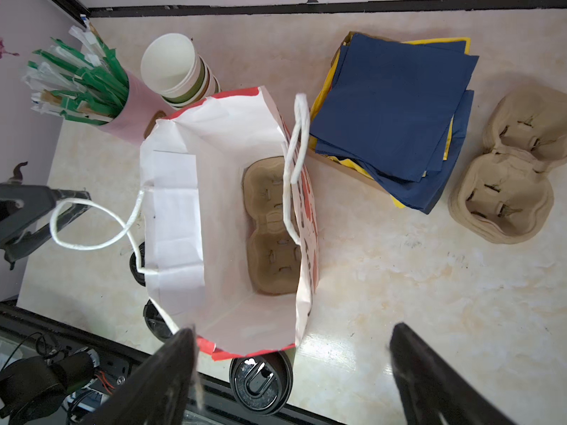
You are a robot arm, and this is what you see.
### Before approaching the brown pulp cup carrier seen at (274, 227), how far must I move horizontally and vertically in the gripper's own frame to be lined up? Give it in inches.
Left 1.1 in, then down 5.4 in.

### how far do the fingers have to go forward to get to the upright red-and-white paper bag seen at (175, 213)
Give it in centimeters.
15.1 cm.

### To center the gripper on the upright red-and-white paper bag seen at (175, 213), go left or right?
Left.

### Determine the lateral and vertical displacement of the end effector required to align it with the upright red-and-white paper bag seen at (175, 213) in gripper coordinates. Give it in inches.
Left 4.6 in, then down 1.3 in.

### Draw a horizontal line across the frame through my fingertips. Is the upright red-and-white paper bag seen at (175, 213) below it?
No.

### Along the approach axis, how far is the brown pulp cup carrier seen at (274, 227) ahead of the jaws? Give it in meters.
0.289 m.

